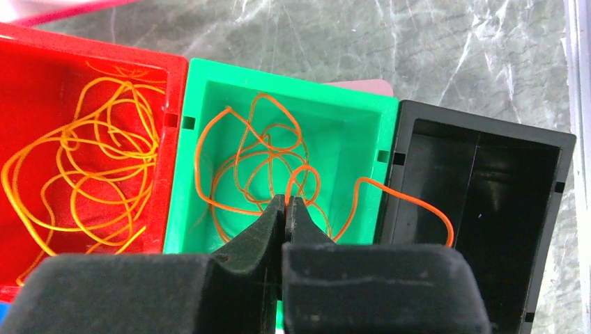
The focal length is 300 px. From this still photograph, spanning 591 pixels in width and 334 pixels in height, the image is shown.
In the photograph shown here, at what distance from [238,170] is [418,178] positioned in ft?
0.506

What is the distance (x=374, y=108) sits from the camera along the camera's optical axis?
6.89 inches

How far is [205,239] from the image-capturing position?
0.785 ft

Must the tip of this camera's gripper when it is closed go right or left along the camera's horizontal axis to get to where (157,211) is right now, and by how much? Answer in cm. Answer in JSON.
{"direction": "left", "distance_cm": 7.4}

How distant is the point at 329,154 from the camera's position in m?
0.254

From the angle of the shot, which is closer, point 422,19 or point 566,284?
point 422,19

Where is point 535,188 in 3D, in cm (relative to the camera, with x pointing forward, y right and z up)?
(20.4, 16.0, -1.6)

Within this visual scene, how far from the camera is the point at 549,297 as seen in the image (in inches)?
11.59

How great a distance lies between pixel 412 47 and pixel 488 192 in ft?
0.447

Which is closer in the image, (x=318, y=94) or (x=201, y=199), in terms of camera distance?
(x=318, y=94)

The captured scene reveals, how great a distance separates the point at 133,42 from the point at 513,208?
31.2 centimetres

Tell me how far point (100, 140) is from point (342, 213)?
18.9 cm

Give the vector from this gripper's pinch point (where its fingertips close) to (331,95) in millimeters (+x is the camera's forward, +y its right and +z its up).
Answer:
(22, 23, 58)

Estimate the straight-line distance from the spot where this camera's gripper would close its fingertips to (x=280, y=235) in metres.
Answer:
0.050

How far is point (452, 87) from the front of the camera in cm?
26.4

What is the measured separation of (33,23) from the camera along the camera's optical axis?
0.192 meters

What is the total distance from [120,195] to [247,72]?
0.150m

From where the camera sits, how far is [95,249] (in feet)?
0.752

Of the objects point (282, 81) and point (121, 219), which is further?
point (121, 219)

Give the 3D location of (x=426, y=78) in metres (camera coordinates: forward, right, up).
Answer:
(0.261, 0.108, 0.076)

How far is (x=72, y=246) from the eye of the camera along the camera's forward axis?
0.233 m

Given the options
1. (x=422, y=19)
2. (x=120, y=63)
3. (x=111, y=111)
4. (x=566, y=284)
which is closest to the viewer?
(x=120, y=63)

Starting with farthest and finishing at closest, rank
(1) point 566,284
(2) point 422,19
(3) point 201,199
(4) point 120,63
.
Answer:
(1) point 566,284 → (2) point 422,19 → (3) point 201,199 → (4) point 120,63

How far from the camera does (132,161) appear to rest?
233 mm

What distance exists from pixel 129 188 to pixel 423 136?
0.244 meters

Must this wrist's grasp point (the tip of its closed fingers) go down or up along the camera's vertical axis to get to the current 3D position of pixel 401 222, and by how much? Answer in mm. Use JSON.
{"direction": "down", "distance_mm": 31}

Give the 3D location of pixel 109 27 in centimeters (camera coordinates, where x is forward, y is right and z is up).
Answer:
(22.8, -14.6, 10.6)
